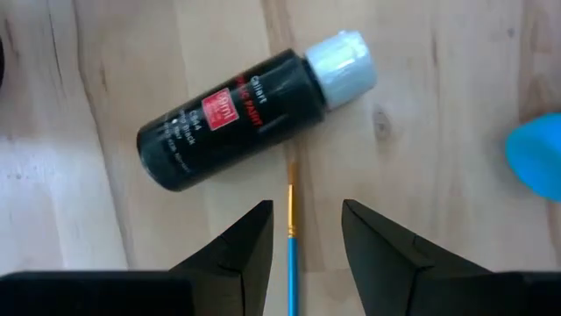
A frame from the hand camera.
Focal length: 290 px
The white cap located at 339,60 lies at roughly 0.11 m from the camera.
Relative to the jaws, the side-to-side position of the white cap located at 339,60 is 0.01 m to the right.
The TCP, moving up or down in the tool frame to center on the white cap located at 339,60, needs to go 0.05 m up.
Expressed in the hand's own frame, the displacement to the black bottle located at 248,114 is 0.02 m to the left, 0.04 m up and 0.01 m forward.
